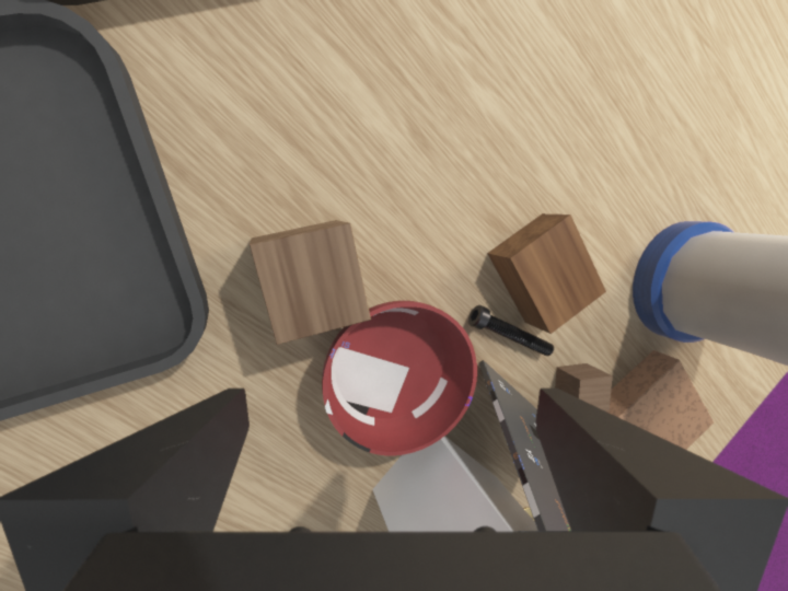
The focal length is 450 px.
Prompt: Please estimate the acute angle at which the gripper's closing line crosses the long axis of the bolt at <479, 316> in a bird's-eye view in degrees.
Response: 27°

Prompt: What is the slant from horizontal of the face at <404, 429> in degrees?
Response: 66°

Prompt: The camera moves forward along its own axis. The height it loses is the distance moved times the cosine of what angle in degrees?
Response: 20°

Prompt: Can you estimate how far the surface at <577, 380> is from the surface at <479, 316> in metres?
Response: 0.09 m

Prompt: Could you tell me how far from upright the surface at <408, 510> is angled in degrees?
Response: 0°

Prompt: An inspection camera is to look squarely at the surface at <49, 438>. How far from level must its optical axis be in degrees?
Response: 90°

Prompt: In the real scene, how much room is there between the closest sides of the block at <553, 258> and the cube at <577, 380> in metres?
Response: 0.05 m

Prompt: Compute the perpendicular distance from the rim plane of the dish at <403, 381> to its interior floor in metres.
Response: 0.03 m

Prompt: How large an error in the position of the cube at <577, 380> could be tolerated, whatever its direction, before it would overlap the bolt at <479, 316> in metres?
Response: 0.02 m

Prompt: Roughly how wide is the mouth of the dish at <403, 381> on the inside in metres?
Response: 0.09 m

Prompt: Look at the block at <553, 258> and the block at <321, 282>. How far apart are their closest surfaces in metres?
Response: 0.09 m

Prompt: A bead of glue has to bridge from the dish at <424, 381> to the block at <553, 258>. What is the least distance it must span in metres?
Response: 0.05 m

